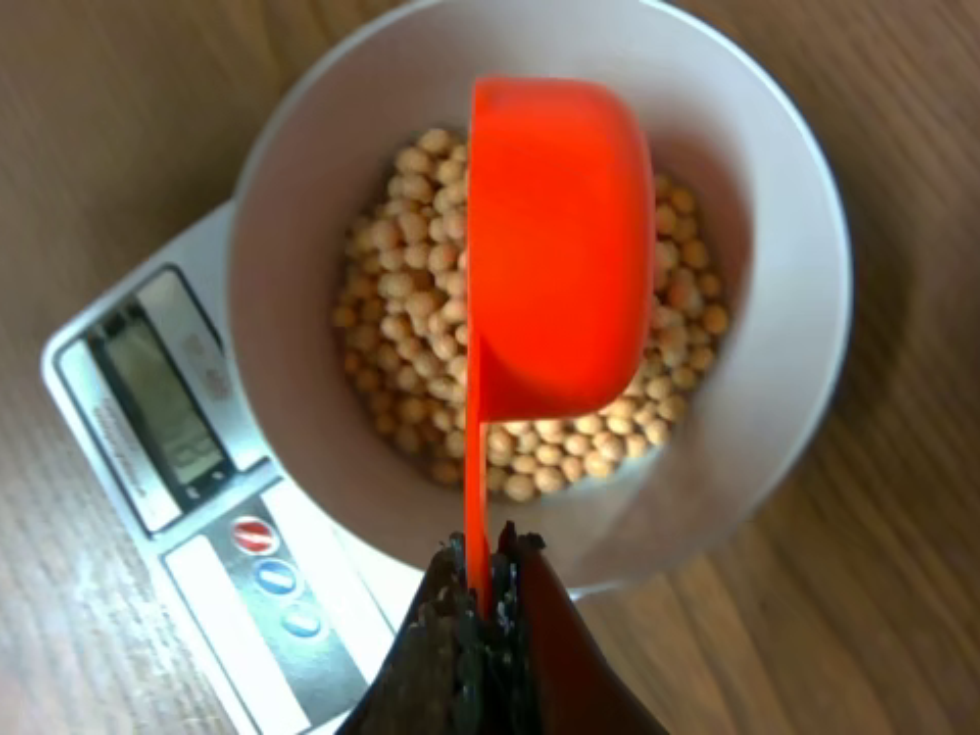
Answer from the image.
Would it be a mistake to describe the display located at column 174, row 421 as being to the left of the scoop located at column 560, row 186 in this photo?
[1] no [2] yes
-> [1]
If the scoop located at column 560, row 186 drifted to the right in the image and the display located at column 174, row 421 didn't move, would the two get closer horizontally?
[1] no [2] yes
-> [1]
